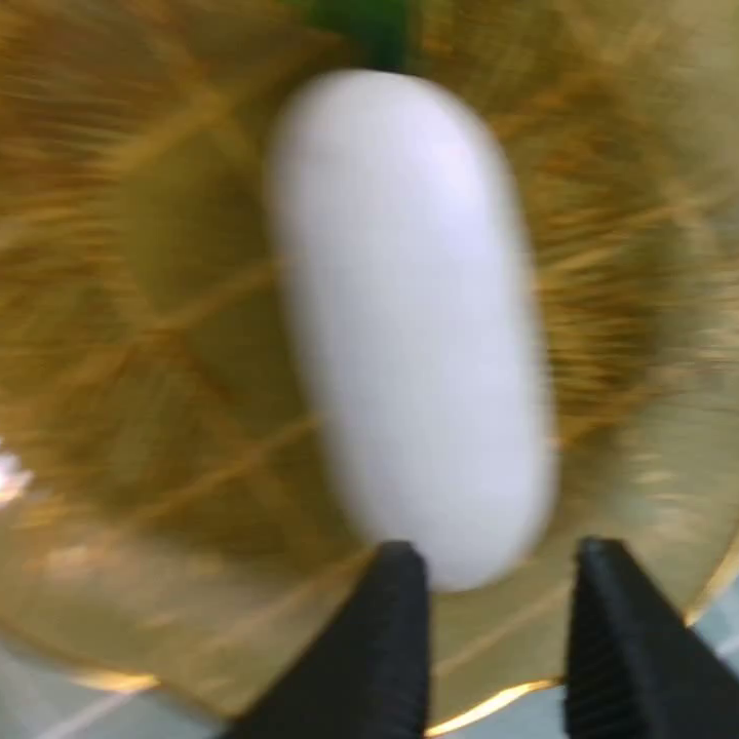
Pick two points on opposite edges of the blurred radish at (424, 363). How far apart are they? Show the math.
Real size ≈ 12.5 cm
Opposite edges: (364, 70), (471, 589)
Size in the image = sqrt((471 - 364)^2 + (589 - 70)^2) = 530 px
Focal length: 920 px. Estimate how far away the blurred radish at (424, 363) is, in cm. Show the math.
Distance = focal length * real size / size in the image = 920 * 12.5 / 530 = 21.7 cm
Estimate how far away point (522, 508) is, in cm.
22.0
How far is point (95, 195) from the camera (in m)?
0.239
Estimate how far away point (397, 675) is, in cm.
8.5
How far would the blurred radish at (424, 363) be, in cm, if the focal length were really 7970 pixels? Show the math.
Distance = focal length * real size / size in the image = 7970 * 12.5 / 530 = 188.0 cm
